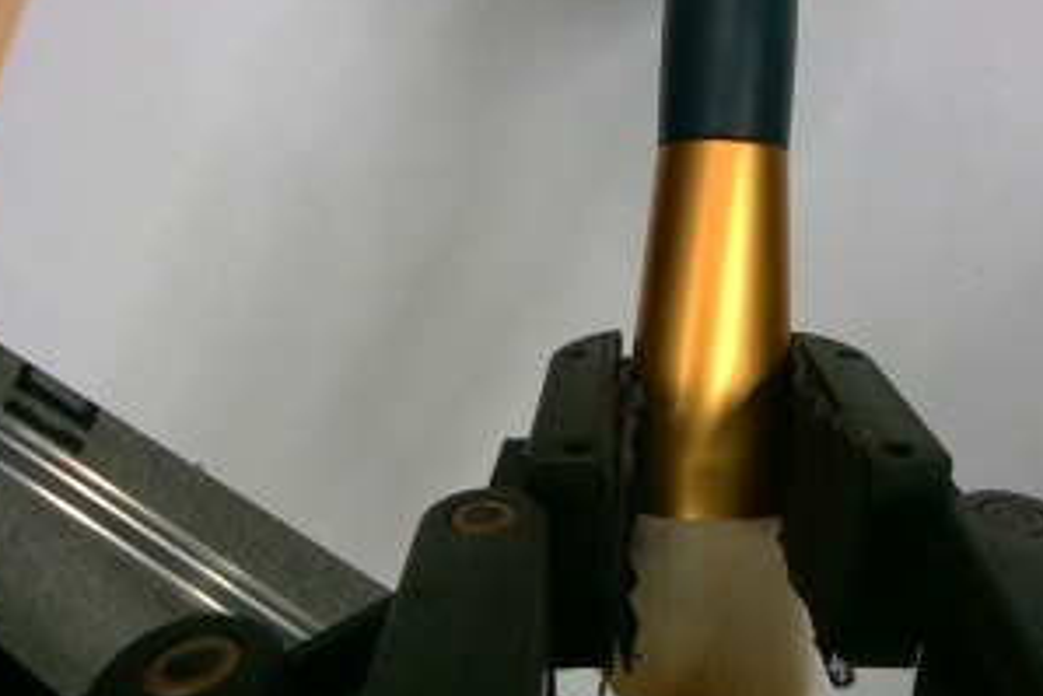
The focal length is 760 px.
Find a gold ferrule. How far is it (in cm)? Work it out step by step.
Position in the image: (712, 299)
Edges: (712, 141), (712, 519)
Size in the image = 519 − 141 = 378 px
True size ≈ 4.8 cm
Distance = focal length × true size / size in the image = 760 × 4.8 / 378 = 9.7 cm
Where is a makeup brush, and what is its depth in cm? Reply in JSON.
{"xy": [719, 680], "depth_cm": 9.3}
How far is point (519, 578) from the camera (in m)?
0.065
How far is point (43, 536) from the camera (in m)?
1.068
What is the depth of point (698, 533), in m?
0.096
